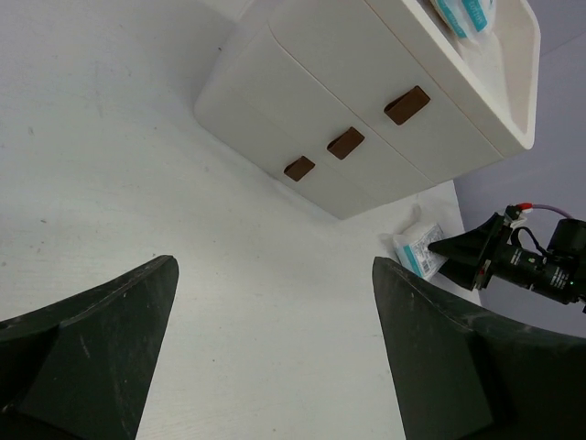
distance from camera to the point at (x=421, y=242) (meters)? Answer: It's 0.572 meters away.
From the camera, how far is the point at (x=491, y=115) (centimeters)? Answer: 31.8 centimeters.
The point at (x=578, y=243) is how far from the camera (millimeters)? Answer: 512 millimeters from the camera.
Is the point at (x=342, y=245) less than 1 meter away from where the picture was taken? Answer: yes
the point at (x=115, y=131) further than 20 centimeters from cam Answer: yes
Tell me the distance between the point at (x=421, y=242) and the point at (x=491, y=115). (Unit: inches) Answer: It's about 11.2 inches.
